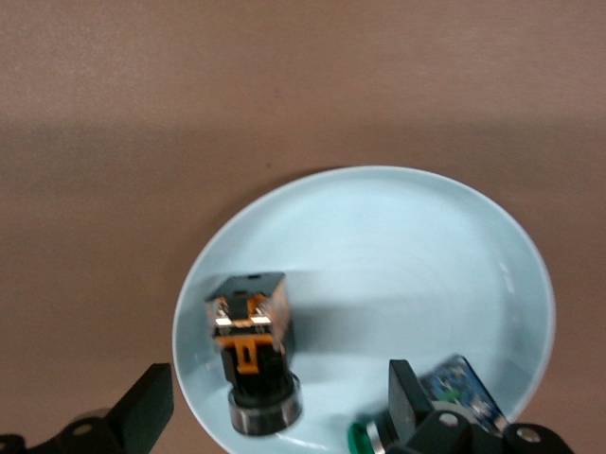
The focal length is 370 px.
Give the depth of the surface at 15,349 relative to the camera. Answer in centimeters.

19.1 cm

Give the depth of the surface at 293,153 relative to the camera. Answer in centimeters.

16.4 cm

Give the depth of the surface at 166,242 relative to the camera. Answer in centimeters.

17.5 cm

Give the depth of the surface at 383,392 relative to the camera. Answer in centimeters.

20.5 cm

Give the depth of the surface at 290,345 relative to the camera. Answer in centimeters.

17.9 cm

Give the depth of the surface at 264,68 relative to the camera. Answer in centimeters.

15.2 cm

